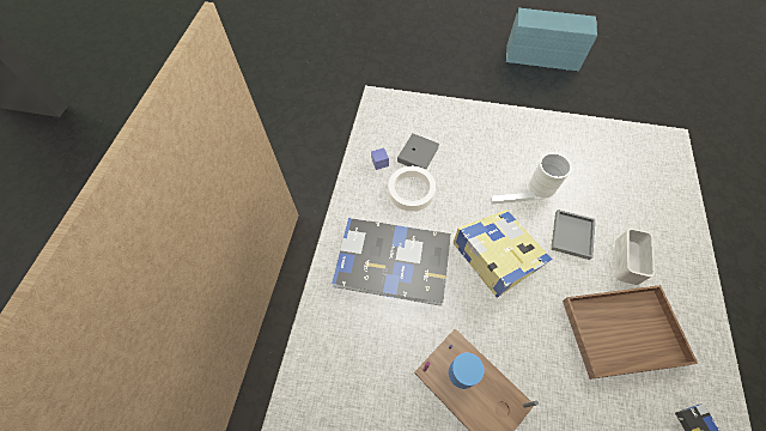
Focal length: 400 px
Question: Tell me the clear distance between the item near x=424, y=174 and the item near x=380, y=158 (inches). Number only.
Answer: 1.3

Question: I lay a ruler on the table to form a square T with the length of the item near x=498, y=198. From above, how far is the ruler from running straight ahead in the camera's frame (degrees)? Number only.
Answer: 6

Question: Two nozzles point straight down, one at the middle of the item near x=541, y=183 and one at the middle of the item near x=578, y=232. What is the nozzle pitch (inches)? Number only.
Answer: 4.9

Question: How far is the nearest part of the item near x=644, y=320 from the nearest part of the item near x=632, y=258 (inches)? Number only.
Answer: 0.4

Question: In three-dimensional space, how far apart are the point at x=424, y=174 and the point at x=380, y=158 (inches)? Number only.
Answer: 4.0

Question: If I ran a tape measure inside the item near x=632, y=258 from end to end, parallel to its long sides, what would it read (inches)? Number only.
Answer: 3.4

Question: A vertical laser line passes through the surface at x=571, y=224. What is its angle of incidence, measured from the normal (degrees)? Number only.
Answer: 1

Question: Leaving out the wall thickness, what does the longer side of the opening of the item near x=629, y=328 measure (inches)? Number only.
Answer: 6.7

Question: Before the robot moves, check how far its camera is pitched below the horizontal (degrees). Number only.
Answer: 61

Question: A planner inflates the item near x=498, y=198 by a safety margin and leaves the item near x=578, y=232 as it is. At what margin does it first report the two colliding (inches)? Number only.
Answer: 2.0

